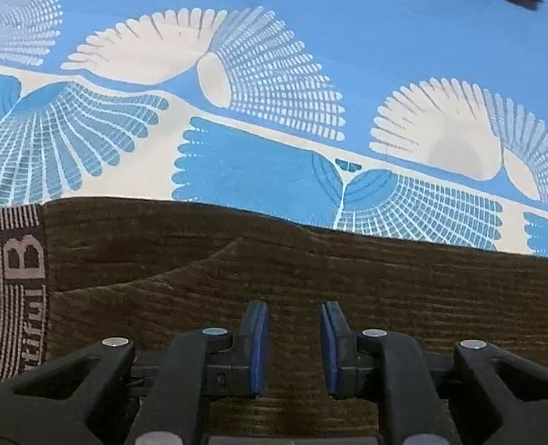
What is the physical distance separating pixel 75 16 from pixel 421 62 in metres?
0.38

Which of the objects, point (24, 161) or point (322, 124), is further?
point (322, 124)

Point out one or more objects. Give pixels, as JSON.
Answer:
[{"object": "striped elastic waistband", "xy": [16, 282]}]

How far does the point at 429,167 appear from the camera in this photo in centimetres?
37.5

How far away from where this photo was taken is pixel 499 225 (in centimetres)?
35.3

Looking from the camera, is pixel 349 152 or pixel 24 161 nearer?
pixel 24 161

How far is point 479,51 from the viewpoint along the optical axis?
492 mm

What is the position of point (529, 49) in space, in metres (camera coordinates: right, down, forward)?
(0.351, -0.236, 0.523)

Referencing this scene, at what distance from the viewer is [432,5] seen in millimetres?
532

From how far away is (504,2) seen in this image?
0.59 meters

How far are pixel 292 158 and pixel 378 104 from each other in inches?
4.42

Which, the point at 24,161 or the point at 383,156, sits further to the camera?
the point at 383,156

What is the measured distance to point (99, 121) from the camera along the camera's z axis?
0.35m

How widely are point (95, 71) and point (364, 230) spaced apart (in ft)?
0.90

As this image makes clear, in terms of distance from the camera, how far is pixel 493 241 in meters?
0.34

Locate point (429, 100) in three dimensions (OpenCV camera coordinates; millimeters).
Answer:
(153, -120, 422)

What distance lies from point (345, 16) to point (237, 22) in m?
0.13

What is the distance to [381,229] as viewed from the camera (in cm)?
33.4
